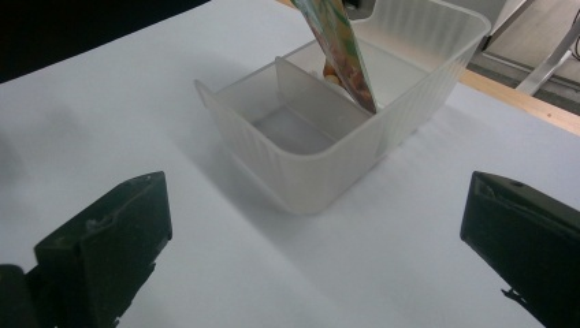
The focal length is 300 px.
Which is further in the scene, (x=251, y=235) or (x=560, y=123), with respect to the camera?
(x=560, y=123)

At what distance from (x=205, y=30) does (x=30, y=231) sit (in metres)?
0.338

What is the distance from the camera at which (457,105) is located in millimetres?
325

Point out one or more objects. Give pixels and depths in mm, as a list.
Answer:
- packet [339, 51]: 228 mm

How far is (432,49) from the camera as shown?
31.1 cm

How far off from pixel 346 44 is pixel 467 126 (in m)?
0.178

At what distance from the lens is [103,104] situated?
355 millimetres

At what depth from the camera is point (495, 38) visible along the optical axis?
154.9 centimetres

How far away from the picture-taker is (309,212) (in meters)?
0.248

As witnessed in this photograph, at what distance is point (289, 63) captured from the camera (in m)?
0.278

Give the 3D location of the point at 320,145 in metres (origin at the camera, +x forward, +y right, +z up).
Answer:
(0.297, 0.031, 0.018)

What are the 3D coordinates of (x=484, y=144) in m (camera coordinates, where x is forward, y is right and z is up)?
(0.291, 0.192, 0.019)

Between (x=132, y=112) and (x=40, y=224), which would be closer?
(x=40, y=224)

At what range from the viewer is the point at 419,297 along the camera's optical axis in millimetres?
210

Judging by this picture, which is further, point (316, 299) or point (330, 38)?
point (330, 38)

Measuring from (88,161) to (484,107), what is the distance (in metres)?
0.423

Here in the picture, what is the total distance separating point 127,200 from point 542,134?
0.370 metres

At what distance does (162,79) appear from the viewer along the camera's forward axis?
1.239 feet
